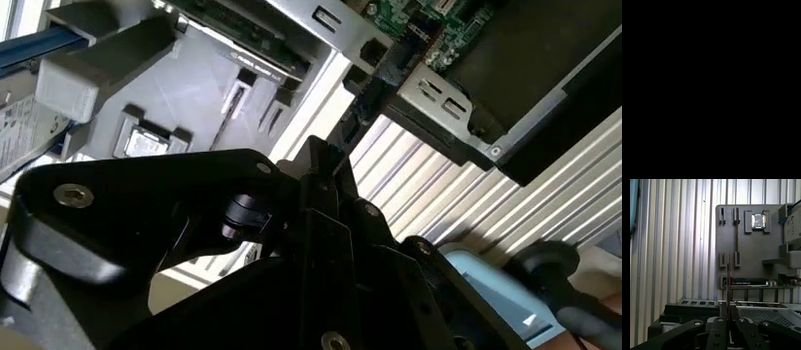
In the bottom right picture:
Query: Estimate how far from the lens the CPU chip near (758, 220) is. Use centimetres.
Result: The depth is 34.1 centimetres.
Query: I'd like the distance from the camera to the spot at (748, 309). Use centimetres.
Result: Depth: 28.8 centimetres.
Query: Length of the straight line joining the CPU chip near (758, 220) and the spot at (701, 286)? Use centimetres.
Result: Around 21.5 centimetres.
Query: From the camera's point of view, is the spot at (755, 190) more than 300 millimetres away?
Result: Yes.
